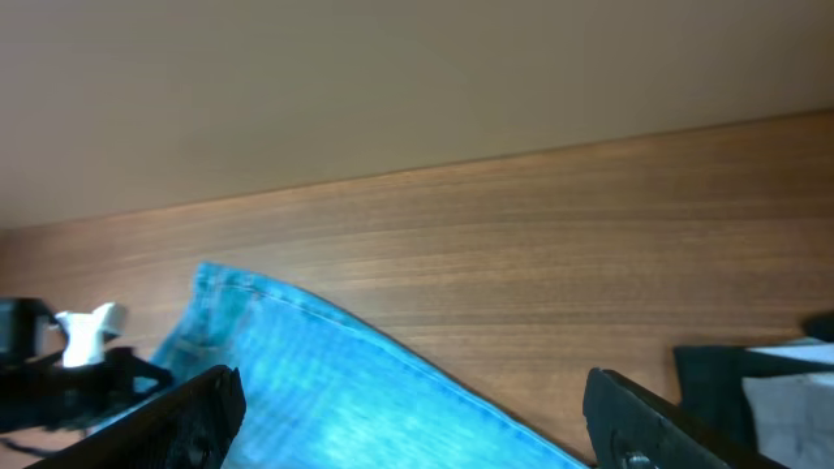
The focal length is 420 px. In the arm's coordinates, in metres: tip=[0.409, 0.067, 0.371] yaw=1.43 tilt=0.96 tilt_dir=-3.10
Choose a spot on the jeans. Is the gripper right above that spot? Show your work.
Jeans: at (326, 378)
Where the gripper would land: (510, 448)
Gap right in the picture ~ -0.208 m
Gap up in the picture ~ 0.077 m
Picture right, in the arm's axes = (cos(yaw), sin(yaw)) = (cos(1.43), sin(1.43)) = (0.140, 0.990)
Picture up, in the arm's axes = (-sin(yaw), cos(yaw)) = (-0.990, 0.140)
Move = gap right * picture right + gap up * picture up = -0.208 * (0.140, 0.990) + 0.077 * (-0.990, 0.140) = (-0.105, -0.195) m
Target = tip + move = (0.409, 0.067) + (-0.105, -0.195) = (0.304, -0.128) m
Distance to move = sqrt((-0.105)**2 + (-0.195)**2) = 0.221 m
Lined up (within 0.02 m)? 0.221 >= 0.02, so no
